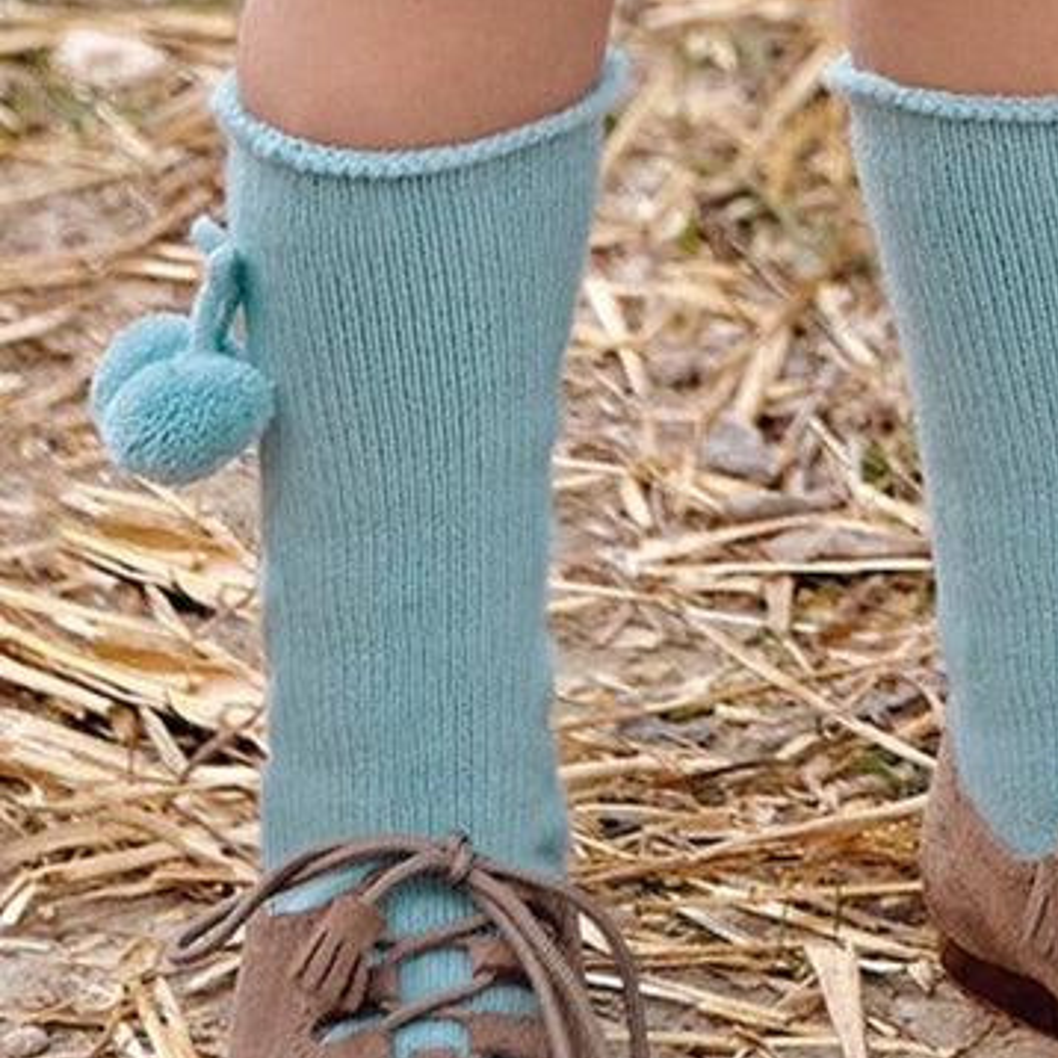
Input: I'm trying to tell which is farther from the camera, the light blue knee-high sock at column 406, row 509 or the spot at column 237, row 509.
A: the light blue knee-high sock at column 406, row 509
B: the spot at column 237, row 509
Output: B
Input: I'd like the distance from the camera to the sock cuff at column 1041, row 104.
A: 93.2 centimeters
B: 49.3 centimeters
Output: A
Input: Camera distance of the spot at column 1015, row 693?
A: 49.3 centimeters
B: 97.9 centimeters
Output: B
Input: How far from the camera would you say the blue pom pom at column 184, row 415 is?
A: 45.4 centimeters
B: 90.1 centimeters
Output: B
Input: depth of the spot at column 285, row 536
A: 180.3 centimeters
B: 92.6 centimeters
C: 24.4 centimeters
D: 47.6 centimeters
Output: B
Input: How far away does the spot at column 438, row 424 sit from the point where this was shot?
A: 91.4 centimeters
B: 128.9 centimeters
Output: A
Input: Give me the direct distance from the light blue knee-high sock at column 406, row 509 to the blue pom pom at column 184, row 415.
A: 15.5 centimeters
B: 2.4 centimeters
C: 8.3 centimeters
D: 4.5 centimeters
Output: D
